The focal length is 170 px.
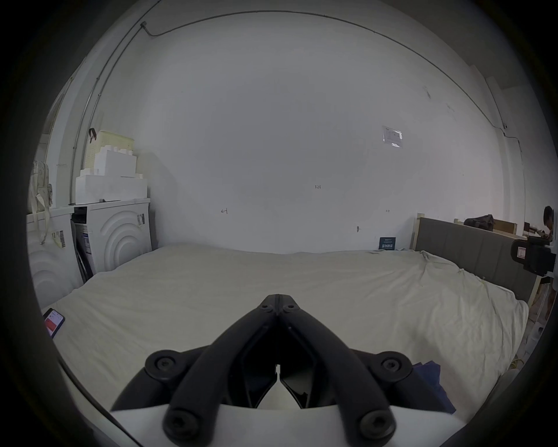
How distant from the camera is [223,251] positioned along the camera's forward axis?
1.040 m

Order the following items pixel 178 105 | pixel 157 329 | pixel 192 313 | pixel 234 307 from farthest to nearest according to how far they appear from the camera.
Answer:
pixel 178 105 > pixel 234 307 > pixel 192 313 > pixel 157 329

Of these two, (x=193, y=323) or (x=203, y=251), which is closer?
(x=193, y=323)

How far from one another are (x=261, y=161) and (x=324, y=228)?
2.089ft

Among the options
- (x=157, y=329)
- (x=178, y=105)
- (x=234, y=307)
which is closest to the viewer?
(x=157, y=329)

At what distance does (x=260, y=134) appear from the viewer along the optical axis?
3.368ft

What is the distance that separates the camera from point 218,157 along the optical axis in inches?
41.21

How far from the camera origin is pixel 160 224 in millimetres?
1112

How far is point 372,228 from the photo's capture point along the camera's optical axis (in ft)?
3.787

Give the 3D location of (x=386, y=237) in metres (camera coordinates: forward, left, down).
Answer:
(1.168, -0.877, 0.107)

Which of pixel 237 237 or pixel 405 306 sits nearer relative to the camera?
pixel 405 306

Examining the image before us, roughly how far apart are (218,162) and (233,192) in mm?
244

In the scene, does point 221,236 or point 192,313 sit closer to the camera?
point 192,313

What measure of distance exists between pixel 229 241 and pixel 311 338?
1143 millimetres

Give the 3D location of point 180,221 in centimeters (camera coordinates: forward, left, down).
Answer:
(111.3, 74.9, -1.6)

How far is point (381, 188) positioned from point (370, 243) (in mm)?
446

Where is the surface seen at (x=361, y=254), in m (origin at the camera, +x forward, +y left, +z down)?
(1.054, -0.577, 0.212)

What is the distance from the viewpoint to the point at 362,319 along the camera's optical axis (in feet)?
1.389

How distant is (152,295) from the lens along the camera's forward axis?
0.444 m

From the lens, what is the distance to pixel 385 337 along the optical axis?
33.1 centimetres

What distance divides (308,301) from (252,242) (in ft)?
2.240

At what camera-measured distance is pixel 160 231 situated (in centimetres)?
112.2

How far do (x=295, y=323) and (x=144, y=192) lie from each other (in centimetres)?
139.4
